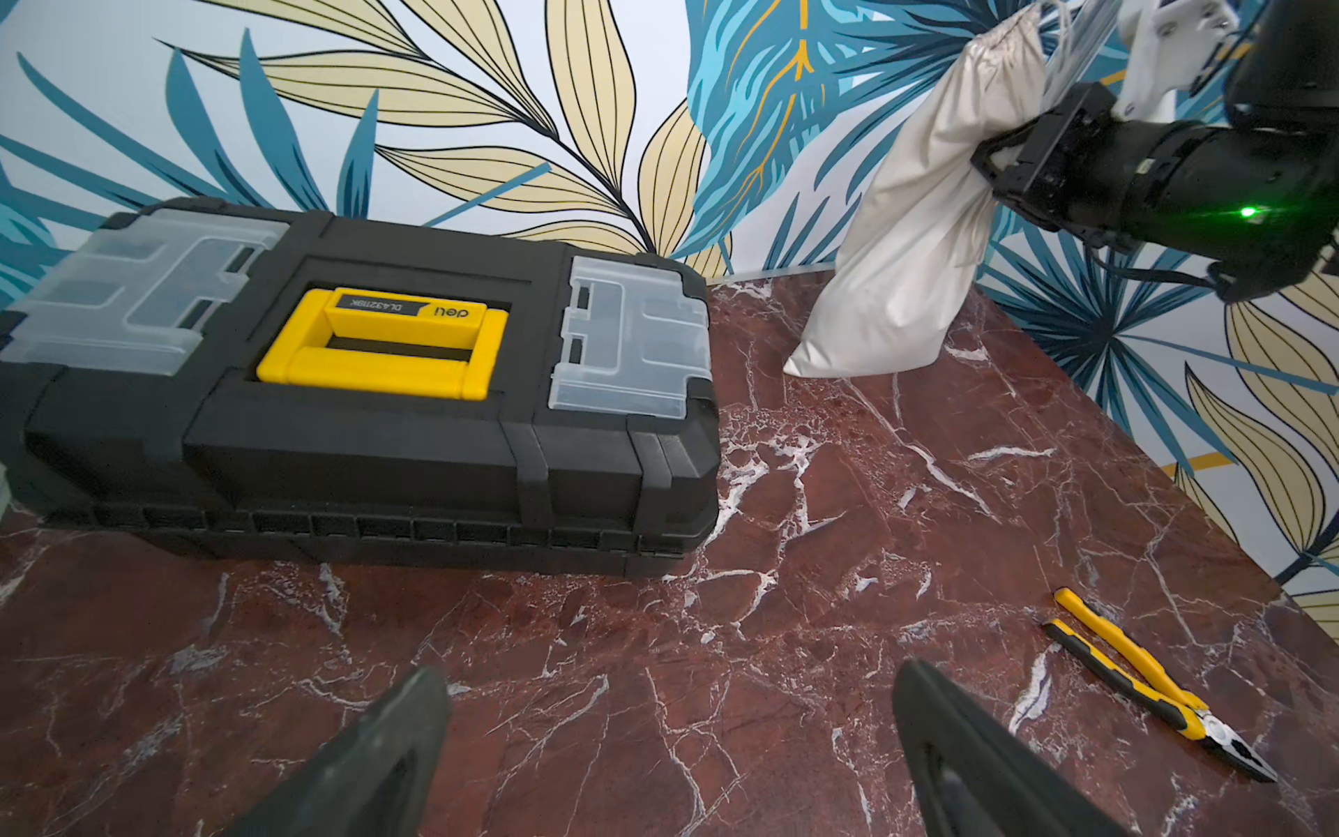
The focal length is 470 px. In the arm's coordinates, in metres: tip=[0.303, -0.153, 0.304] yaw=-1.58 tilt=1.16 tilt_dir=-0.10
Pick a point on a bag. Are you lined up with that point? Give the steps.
Bag: at (913, 248)
Spot straight below the gripper: (591, 781)
Error right in the image ≈ 0.242 m
Error up in the image ≈ 0.350 m
Image right, in the arm's axes = (cos(yaw), sin(yaw)) = (cos(-1.58), sin(-1.58)) = (-0.009, -1.000)
Image up, in the arm's axes = (-sin(yaw), cos(yaw)) = (1.000, -0.009)
Move = error right × image right + error up × image up = 0.242 × (-0.009, -1.000) + 0.350 × (1.000, -0.009) = (0.348, -0.245) m
New position = tip + move = (0.303, -0.153) + (0.348, -0.245) = (0.651, -0.398) m
Distance to move = √(0.348² + (-0.245)²) = 0.426 m
Lined up (within 0.02 m)? 0.426 ≥ 0.02, so no
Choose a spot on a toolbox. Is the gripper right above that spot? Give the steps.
Toolbox: at (281, 385)
Spot straight below the gripper: (591, 781)
Error right in the image ≈ -0.189 m
Error up in the image ≈ 0.151 m
Image right, in the arm's axes = (cos(yaw), sin(yaw)) = (cos(-1.58), sin(-1.58)) = (-0.009, -1.000)
Image up, in the arm's axes = (-sin(yaw), cos(yaw)) = (1.000, -0.009)
Move = error right × image right + error up × image up = -0.189 × (-0.009, -1.000) + 0.151 × (1.000, -0.009) = (0.153, 0.188) m
New position = tip + move = (0.303, -0.153) + (0.153, 0.188) = (0.456, 0.035) m
Distance to move = √(0.153² + 0.188²) = 0.242 m
Lined up (within 0.02 m)? 0.242 ≥ 0.02, so no
